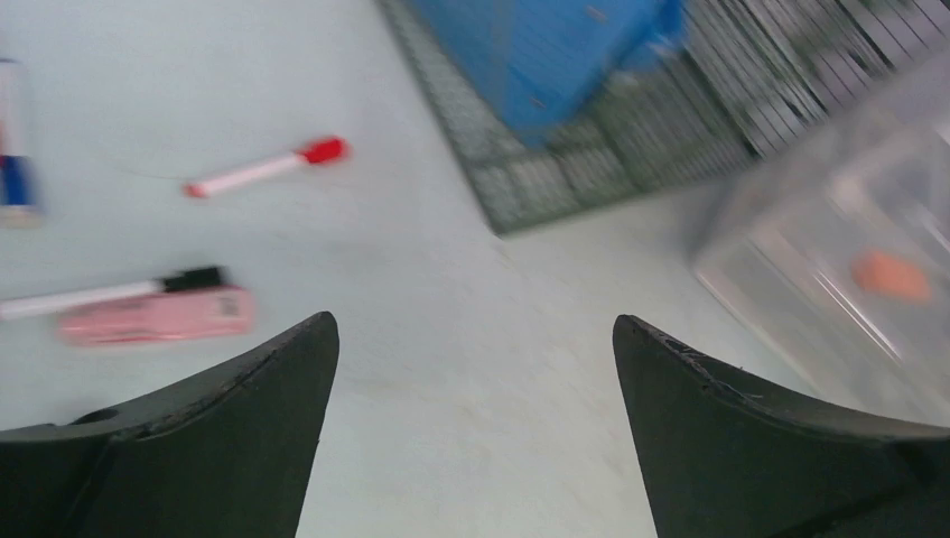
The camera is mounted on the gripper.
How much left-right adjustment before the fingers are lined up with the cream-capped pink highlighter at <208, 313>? Looks like 0.143 metres left.
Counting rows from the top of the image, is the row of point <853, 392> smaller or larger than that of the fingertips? The row number is larger for point <853, 392>.
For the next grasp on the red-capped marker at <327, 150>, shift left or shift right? Easy: left.
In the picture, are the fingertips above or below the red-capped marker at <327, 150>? The fingertips appear below the red-capped marker at <327, 150> in the picture.
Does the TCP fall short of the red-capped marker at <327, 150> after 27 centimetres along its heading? No.
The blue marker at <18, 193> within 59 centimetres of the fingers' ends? Yes.
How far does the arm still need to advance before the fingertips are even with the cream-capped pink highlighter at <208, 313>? 0.066 metres in the pointing direction.
